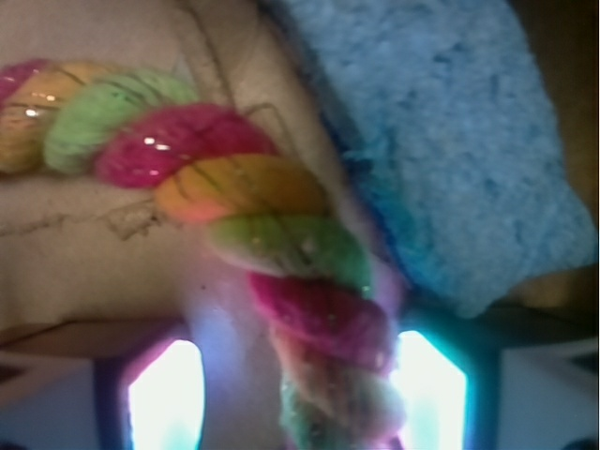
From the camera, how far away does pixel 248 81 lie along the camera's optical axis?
0.201 feet

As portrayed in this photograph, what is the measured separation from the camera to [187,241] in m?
0.07

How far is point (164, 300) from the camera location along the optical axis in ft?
0.22

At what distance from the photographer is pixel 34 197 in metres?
0.06

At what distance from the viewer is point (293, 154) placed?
0.06 metres

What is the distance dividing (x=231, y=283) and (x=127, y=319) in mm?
24

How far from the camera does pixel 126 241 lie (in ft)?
0.21

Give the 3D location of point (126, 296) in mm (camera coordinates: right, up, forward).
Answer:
(-35, -15, 67)

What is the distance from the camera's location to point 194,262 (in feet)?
0.22

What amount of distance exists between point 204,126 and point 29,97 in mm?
32

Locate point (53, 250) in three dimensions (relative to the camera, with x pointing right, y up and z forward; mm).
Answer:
(-50, -5, 64)

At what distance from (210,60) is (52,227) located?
48 mm

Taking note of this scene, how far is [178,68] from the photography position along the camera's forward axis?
60 mm

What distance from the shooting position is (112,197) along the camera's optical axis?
6.3cm

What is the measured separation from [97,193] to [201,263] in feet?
0.09

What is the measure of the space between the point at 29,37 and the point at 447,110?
0.279 feet

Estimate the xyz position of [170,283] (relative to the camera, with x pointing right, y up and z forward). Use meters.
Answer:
(-0.025, -0.012, 0.067)

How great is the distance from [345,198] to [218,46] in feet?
0.13
